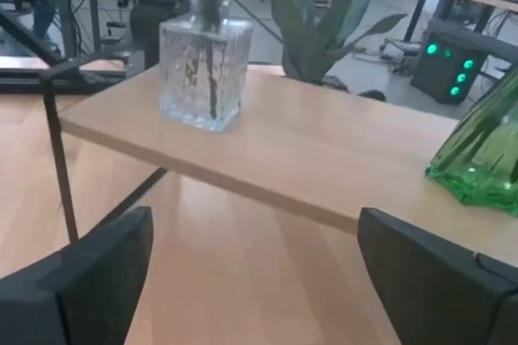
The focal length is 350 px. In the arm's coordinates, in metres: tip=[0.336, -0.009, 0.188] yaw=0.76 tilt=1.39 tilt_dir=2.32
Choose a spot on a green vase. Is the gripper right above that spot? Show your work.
Green vase: pixel (500, 149)
Spot straight below the gripper: below the picture
Error right in the picture: about 0.157 m
Error up in the picture: about 0.103 m
Picture right, in the arm's axes = (cos(yaw), sin(yaw)) = (cos(0.76), sin(0.76)) = (0.725, 0.689)
Picture up, in the arm's axes = (-sin(yaw), cos(yaw)) = (-0.689, 0.725)
Move = error right * picture right + error up * picture up = 0.157 * (0.725, 0.689) + 0.103 * (-0.689, 0.725) = (0.043, 0.183) m
Target = tip + move = (0.336, -0.009) + (0.043, 0.183) = (0.379, 0.174) m
Distance to move = sqrt(0.043^2 + 0.183^2) = 0.188 m
Lined up (within 0.02 m)? 0.188 >= 0.02, so no
